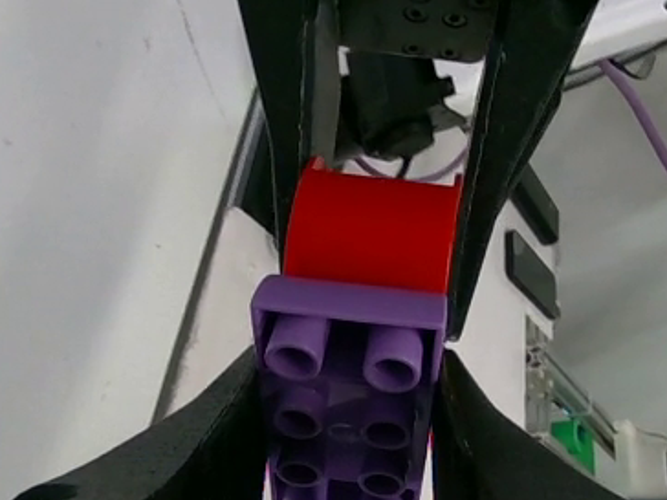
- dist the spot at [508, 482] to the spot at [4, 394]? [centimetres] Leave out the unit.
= 32.4
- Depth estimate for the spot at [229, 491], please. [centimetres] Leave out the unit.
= 10.2
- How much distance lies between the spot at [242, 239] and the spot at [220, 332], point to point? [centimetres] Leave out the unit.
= 7.3
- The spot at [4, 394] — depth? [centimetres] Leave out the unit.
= 34.8
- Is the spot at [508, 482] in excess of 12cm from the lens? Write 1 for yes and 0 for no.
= 0
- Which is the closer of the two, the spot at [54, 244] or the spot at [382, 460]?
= spot at [382, 460]
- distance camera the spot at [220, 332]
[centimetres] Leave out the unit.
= 46.7
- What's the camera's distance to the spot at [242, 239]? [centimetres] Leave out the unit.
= 50.6
